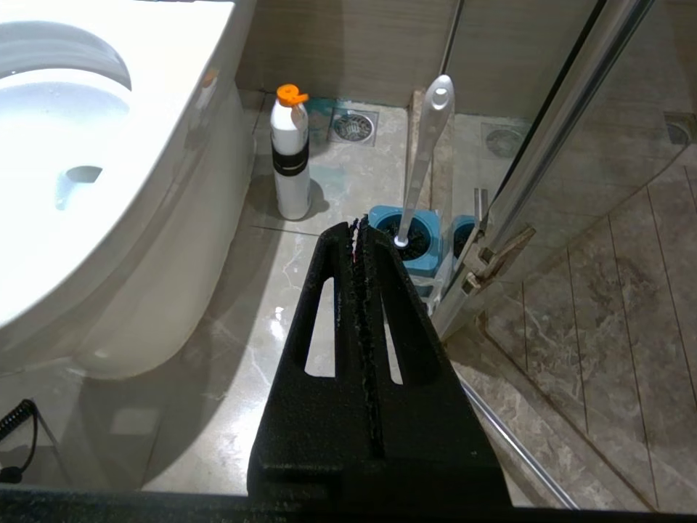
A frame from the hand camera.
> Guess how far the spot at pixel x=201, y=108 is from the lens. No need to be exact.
473 millimetres
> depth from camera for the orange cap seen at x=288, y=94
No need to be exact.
642 millimetres
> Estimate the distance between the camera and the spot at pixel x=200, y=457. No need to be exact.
654 millimetres
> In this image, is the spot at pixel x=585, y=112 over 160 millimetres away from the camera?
Yes
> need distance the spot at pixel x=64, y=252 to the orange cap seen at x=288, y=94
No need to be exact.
393 millimetres
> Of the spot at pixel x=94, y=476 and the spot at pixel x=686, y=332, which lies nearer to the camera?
The spot at pixel x=94, y=476
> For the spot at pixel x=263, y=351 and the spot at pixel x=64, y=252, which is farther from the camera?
The spot at pixel x=263, y=351
